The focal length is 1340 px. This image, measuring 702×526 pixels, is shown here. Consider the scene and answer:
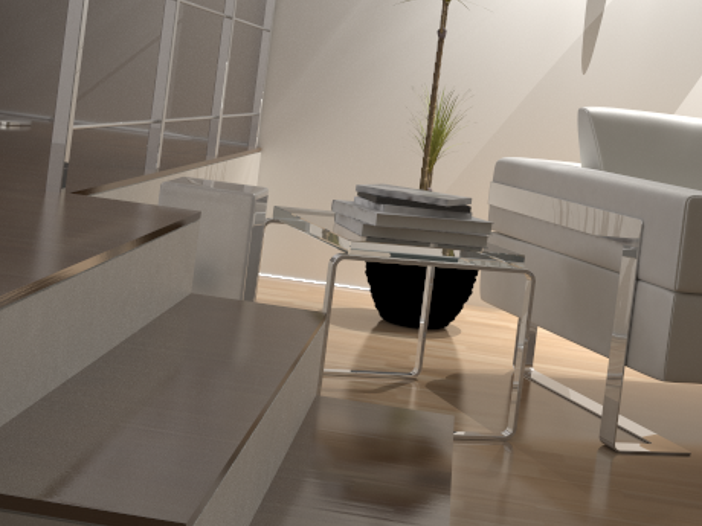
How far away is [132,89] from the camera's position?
474 centimetres

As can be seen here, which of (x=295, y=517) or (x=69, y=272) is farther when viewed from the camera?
(x=295, y=517)

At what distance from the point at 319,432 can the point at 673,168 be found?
1.61m

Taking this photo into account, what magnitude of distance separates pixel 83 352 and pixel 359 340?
2091 mm

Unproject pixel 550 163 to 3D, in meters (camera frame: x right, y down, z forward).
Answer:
(0.50, -0.25, 3.35)

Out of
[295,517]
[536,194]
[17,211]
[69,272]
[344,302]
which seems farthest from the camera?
[344,302]

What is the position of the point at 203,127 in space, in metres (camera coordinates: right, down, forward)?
(-0.52, -0.48, 4.73)

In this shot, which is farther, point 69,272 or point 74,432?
point 69,272

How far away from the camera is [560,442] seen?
297 centimetres

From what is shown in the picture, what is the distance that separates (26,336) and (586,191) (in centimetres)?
186

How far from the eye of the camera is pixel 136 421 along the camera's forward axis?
1562mm

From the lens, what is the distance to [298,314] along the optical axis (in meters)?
2.38

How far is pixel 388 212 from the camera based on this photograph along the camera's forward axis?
284 cm

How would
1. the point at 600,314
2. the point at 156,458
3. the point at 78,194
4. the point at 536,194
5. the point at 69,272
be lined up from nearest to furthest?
1. the point at 156,458
2. the point at 69,272
3. the point at 78,194
4. the point at 600,314
5. the point at 536,194

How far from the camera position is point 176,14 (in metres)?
3.16

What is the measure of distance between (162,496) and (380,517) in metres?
0.57

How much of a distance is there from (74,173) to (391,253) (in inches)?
27.8

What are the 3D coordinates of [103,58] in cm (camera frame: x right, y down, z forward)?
(-89, -73, 474)

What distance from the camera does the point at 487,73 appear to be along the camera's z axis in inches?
182

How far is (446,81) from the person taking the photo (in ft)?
15.2

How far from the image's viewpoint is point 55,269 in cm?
161

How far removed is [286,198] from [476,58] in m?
0.83
